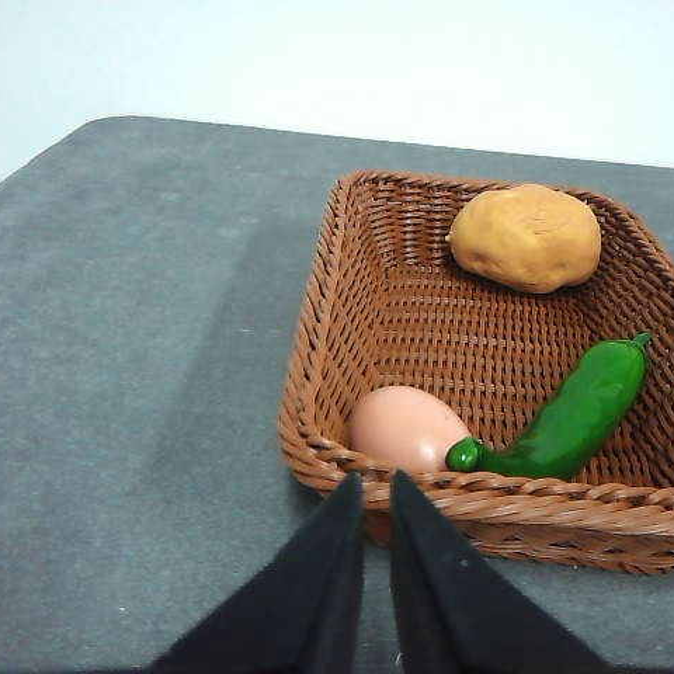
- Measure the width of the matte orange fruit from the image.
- Approx. 9.1 centimetres.
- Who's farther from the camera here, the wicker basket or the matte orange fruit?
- The matte orange fruit.
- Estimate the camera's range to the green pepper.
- Approx. 27.9 centimetres.
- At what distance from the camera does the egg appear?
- Approx. 24.4 centimetres.
